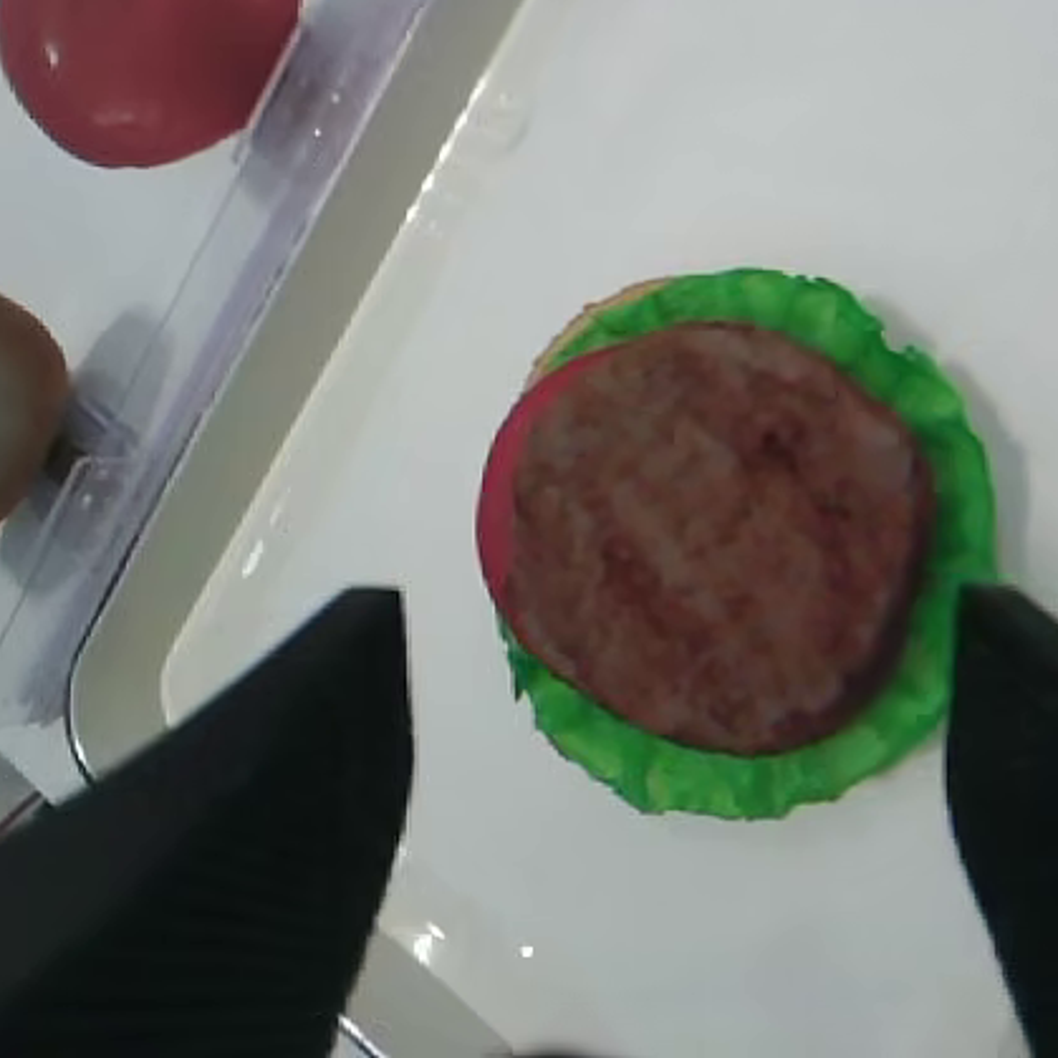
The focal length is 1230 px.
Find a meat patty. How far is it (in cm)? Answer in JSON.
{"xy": [720, 503], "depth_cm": 24.9}
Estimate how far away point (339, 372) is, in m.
0.34
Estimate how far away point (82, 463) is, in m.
0.36
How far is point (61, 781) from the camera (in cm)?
36.9
